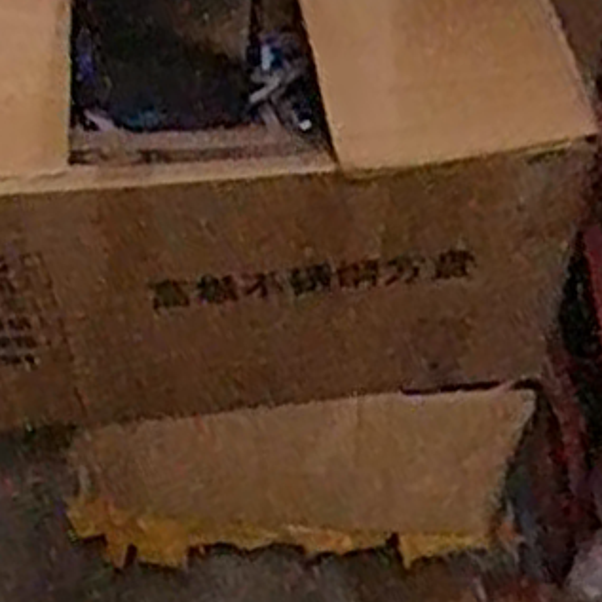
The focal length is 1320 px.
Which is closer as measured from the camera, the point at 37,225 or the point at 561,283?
the point at 37,225

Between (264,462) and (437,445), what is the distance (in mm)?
176

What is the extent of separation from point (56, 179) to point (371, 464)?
0.478 m

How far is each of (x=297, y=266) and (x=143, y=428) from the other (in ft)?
0.960

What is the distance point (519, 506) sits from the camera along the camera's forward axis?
1.341 meters

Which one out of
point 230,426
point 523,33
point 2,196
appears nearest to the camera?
point 2,196

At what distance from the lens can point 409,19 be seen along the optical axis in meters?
1.183

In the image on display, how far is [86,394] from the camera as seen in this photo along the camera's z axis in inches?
51.38

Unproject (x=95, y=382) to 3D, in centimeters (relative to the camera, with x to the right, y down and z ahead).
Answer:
(-20.2, 8.0, 129.0)

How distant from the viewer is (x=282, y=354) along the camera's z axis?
1243mm

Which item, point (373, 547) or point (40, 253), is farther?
point (373, 547)

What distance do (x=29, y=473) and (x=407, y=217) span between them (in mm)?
529

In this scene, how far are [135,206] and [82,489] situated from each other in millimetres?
431

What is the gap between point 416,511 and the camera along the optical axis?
1355mm

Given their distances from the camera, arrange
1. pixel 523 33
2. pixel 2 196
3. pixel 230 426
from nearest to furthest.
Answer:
pixel 2 196, pixel 523 33, pixel 230 426

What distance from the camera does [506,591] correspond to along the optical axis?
1.364 m

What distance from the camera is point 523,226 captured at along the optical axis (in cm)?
112.9

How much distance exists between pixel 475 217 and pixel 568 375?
268 millimetres

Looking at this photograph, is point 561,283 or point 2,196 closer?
point 2,196

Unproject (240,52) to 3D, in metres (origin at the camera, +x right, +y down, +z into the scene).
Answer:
(-0.063, -0.251, 1.368)

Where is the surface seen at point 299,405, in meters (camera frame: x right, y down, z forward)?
(-0.002, 0.103, 1.304)

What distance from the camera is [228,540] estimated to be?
54.44 inches

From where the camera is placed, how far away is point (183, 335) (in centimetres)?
121.6
